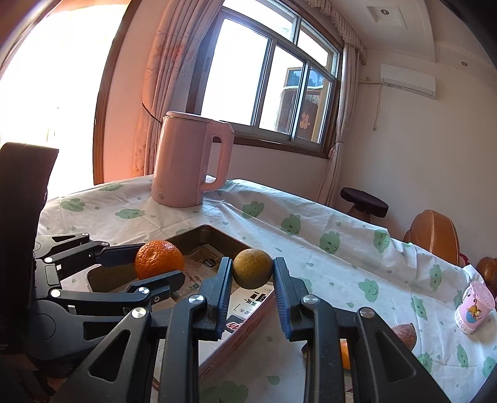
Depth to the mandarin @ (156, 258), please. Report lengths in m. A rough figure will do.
About 0.14 m.
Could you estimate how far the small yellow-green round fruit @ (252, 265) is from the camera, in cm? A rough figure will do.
11 cm from the camera.
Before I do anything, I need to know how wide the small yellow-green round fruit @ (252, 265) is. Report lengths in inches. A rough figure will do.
Somewhere near 1 in.
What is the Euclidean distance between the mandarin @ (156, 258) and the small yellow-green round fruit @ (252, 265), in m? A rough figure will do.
About 0.09 m.
